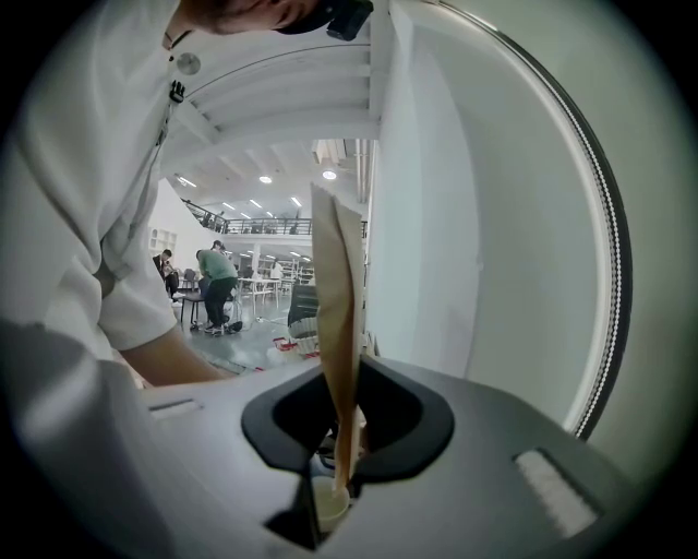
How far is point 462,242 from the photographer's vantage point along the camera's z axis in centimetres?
10.9

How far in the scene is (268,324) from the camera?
8.969 feet

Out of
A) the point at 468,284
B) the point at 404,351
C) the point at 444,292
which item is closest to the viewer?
the point at 468,284

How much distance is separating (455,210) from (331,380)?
0.518 ft

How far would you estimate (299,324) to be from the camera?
1471 mm

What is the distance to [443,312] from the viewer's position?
5.36 inches

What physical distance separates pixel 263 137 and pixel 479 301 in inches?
88.18

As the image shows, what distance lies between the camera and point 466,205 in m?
0.10

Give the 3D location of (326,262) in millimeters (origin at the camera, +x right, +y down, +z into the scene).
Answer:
(-13, -6, 80)

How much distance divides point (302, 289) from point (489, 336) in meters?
1.64

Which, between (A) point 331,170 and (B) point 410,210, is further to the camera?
(A) point 331,170

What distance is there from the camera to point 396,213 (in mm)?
493

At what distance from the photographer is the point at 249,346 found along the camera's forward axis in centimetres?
181.1

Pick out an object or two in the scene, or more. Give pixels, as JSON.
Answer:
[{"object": "cup", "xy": [326, 508]}]

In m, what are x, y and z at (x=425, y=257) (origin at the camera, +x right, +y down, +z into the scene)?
(0.096, -0.024, 0.205)

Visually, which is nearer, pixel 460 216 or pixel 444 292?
pixel 460 216

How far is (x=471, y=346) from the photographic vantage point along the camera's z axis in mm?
84
